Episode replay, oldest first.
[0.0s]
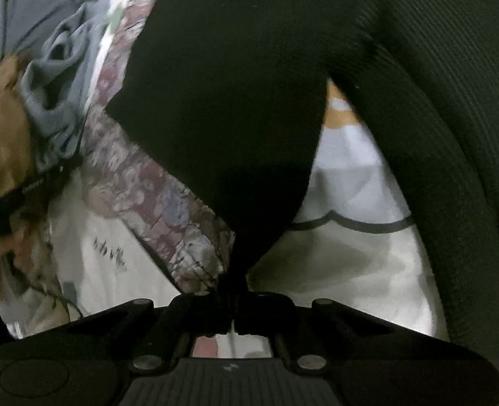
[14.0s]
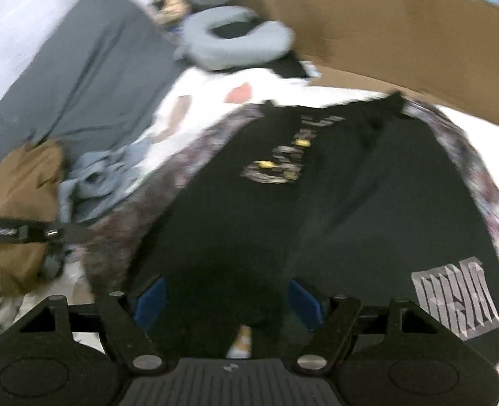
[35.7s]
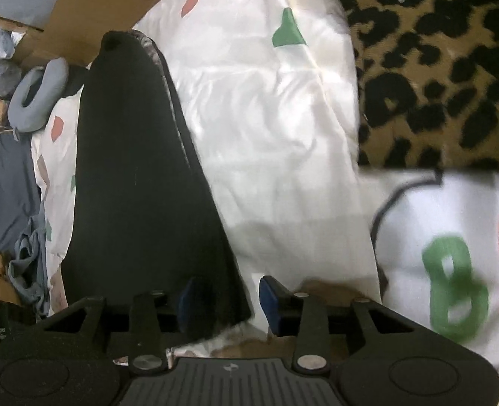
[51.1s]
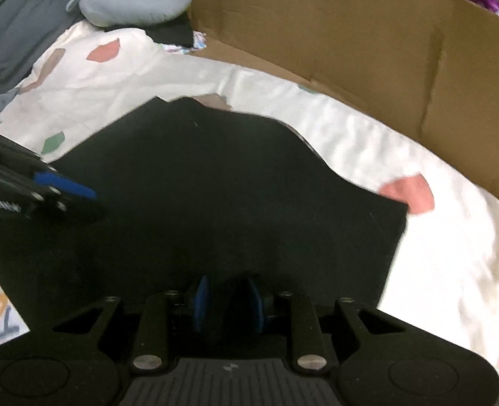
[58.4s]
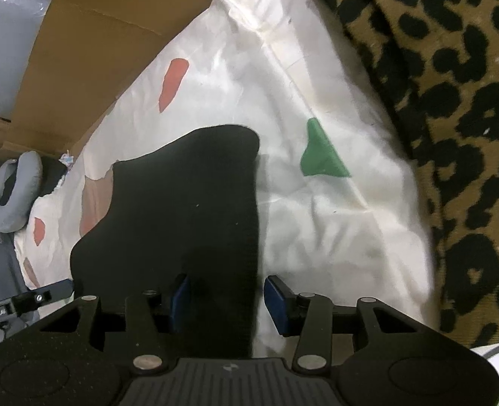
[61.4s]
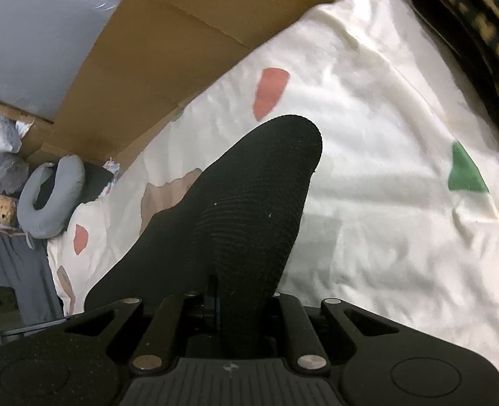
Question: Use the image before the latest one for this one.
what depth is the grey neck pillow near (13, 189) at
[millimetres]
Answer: 583 mm

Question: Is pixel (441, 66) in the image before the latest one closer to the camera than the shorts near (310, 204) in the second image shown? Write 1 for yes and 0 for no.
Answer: 1

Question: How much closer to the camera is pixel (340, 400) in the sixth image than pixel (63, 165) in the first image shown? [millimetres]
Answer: 339 mm

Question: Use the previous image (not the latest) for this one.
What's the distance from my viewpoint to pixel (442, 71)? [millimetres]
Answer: 78 mm

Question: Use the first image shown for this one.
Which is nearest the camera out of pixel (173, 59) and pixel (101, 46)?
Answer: Pixel (173, 59)

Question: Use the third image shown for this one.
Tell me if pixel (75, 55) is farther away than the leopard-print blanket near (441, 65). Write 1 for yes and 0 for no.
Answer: 1

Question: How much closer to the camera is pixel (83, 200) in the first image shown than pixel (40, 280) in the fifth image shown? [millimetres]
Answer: 245 mm

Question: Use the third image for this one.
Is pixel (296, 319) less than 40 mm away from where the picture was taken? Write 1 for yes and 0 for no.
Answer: 0

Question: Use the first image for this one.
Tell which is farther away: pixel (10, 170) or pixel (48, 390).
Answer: Pixel (10, 170)

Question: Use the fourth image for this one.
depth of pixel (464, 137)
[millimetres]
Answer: 259 mm

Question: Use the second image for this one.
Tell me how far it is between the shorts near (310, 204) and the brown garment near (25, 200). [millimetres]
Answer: 510 mm

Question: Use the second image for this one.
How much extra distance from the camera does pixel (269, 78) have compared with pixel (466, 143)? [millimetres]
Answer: 289 mm

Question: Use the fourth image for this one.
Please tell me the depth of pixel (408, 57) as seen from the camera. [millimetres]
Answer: 276 mm

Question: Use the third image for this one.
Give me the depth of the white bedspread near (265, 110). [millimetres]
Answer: 170 mm

